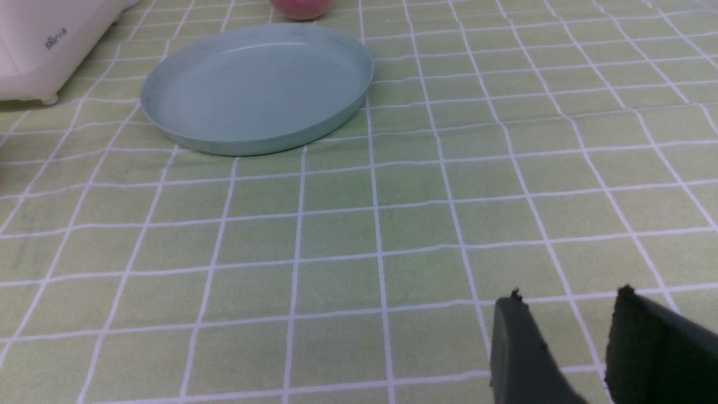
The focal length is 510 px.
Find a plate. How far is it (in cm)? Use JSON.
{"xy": [255, 90], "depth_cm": 43.3}
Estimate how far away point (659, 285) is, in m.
0.26
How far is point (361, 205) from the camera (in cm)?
32.3
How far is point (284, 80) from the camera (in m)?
0.44
